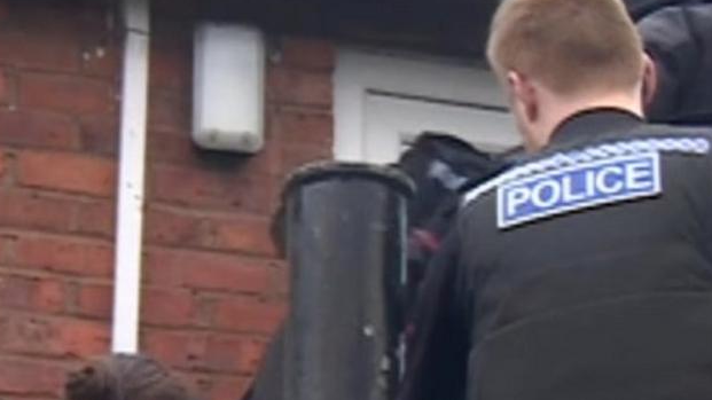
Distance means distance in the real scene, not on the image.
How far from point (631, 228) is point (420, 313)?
48cm

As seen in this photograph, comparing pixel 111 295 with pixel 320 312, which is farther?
pixel 111 295

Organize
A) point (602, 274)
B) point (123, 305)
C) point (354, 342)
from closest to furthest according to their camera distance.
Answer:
point (602, 274)
point (354, 342)
point (123, 305)

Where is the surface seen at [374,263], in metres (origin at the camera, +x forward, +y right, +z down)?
(6.09, 0.03, 0.12)

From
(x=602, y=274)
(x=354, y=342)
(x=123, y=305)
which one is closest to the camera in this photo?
(x=602, y=274)

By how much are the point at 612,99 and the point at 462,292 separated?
1.25ft

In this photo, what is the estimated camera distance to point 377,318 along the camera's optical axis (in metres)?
6.05

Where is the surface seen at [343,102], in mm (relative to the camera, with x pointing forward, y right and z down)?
(7952, -30, -233)

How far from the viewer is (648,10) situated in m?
5.89

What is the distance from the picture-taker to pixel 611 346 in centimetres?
485

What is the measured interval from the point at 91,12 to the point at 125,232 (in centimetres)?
59

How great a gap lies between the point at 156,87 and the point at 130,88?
0.24 ft

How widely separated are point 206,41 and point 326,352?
195 cm

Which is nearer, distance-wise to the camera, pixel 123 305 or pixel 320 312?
pixel 320 312

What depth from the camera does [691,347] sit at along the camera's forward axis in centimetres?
483

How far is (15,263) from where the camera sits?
747 centimetres

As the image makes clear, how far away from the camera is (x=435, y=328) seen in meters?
5.25

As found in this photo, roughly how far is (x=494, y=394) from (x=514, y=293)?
0.51ft

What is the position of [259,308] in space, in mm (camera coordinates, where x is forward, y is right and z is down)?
(7595, -221, 250)

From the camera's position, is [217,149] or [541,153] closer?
[541,153]

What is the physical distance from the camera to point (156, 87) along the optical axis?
307 inches

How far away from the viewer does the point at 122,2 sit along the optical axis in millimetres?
7848

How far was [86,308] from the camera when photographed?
746 cm
